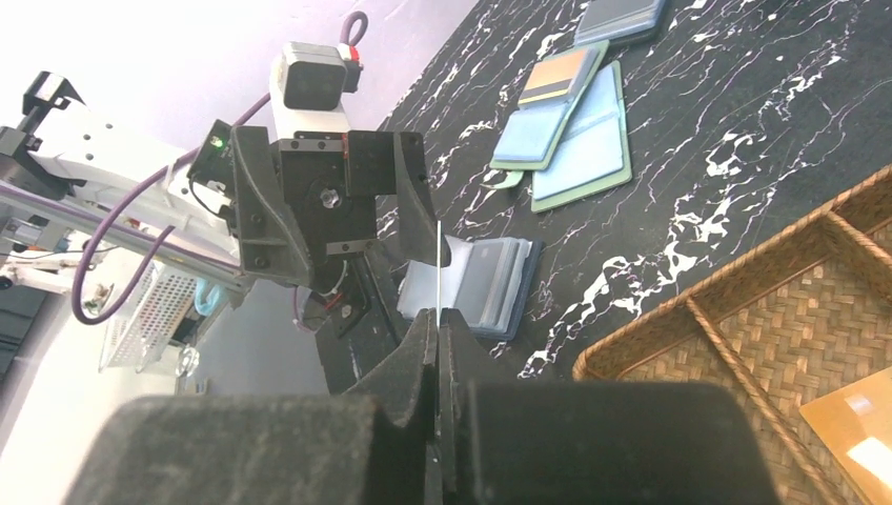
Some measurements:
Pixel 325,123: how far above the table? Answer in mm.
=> 226 millimeters
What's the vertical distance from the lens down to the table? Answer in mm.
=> 338 millimeters
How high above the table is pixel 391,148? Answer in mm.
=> 177 millimeters
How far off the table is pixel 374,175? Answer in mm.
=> 179 millimeters
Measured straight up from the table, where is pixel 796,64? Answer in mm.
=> 0 millimeters
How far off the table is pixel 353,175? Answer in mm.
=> 193 millimeters
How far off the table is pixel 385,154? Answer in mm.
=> 179 millimeters
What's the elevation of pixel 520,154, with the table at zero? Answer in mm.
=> 16 millimeters
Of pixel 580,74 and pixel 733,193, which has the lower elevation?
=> pixel 733,193
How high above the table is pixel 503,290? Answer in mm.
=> 18 millimeters
